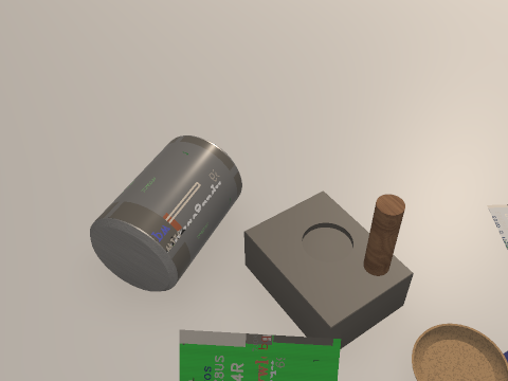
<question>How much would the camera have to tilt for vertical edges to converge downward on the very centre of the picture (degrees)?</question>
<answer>about 46°</answer>
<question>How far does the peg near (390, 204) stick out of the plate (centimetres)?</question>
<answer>about 6.4 centimeters</answer>
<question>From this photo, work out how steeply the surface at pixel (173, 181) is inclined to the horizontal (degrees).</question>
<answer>about 11°</answer>
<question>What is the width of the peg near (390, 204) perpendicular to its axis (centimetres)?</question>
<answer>about 1.9 centimeters</answer>
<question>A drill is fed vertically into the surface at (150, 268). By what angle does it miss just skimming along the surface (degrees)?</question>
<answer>about 0°</answer>
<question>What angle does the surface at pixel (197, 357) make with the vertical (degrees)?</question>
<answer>about 28°</answer>
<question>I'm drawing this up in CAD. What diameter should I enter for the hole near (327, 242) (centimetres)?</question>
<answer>about 3.9 centimeters</answer>
